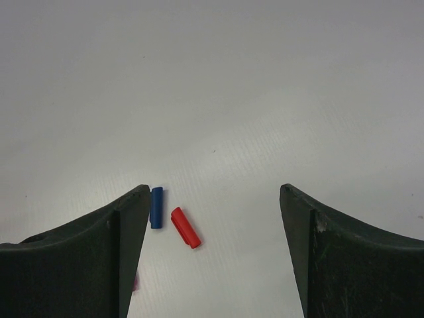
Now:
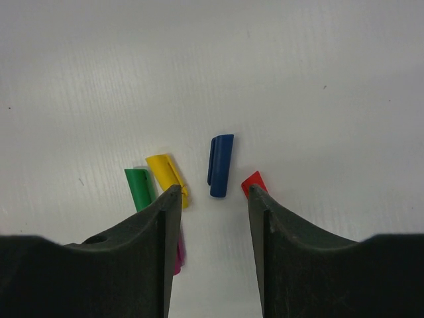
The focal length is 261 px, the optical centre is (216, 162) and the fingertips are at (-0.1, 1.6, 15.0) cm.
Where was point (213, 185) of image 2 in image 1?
[152, 219]
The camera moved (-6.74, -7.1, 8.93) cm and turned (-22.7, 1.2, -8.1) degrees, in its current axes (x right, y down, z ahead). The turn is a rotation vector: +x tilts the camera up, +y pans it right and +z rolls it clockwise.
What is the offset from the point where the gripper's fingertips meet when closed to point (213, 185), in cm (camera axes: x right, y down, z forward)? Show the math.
In image 1: (152, 219)
Lens distortion: small
Corrected for the turn = (152, 219) rotated by (22.7, -1.2, 8.1) degrees = (146, 104)
Disparity in y = 104 - 185 = -81 px
Pixels from centre = 104 - 162 = -58 px
Depth = (focal length * move down - pixels from centre * move ahead) / disparity = (261 * (-7.1) - (-58) * 8.93) / (-81) = (-1853.1 - (-517.94)) / (-81) = -1335.16 / (-81) = 16.5 cm
Right of the camera = (x - centre x) * depth / focal length = (213 - 216) * 16.5 / 261 = -0.2 cm
Down from the camera = (y - centre y) * depth / focal length = (185 - 162) * 16.5 / 261 = 1.5 cm
Offset = (right, down, depth) - fingertips = (-0.2, 1.5, 16.5) - (-0.1, 1.6, 15.0) = (-0.1, -0.1, 1.5) cm
Would the fingertips close on that exact spot? maybe
